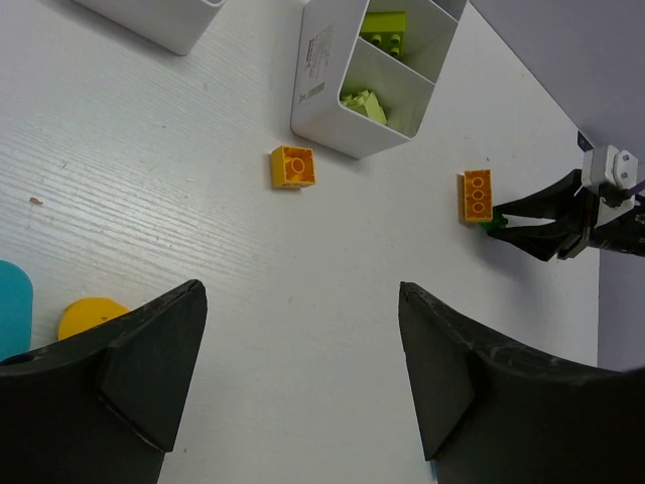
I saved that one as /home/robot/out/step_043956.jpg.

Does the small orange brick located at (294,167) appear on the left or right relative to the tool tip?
left
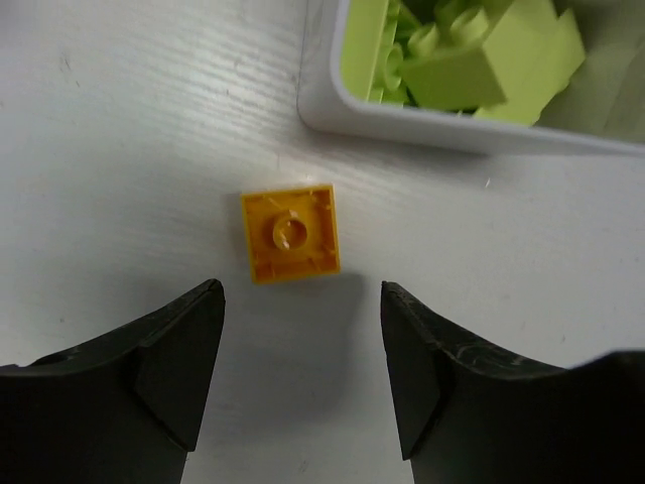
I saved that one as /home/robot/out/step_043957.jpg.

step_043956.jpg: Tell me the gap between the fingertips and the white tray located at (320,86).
about 23.4 cm
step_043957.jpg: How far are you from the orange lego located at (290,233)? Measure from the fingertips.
about 2.3 cm
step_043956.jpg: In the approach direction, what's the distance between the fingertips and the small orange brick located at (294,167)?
about 19.2 cm
